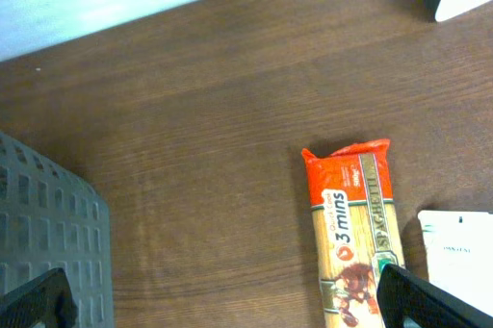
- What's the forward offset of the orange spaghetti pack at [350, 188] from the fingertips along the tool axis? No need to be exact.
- 22 centimeters more.
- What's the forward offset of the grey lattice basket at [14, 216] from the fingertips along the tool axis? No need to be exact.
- 12 centimeters more.
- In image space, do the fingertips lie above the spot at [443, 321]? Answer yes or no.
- Yes.
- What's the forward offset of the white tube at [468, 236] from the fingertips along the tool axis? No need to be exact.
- 17 centimeters more.
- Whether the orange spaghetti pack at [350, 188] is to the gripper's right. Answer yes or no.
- Yes
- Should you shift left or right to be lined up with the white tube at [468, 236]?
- Looks like right.
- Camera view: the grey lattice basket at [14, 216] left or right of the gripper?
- For the grey lattice basket at [14, 216], it's left.
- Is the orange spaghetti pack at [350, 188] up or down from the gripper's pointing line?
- The gripper should go down.
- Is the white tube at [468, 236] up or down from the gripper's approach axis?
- In the gripper's own frame, pointing straight at the white tube at [468, 236] requires the gripper to move down.
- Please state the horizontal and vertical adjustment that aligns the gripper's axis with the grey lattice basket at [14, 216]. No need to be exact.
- Move the gripper 16 centimeters left and 6 centimeters down.
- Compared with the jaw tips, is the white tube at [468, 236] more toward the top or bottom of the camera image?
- The white tube at [468, 236] is nearer the top of the camera image than the jaw tips.
